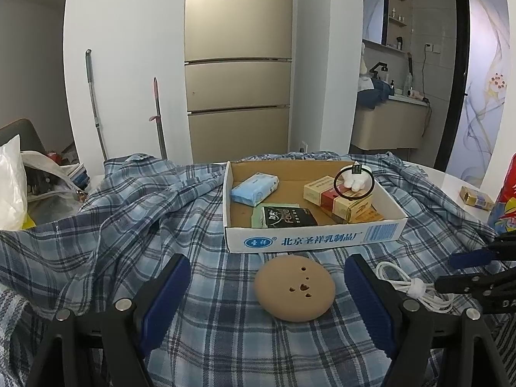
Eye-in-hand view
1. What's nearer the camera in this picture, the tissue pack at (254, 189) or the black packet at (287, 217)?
The black packet
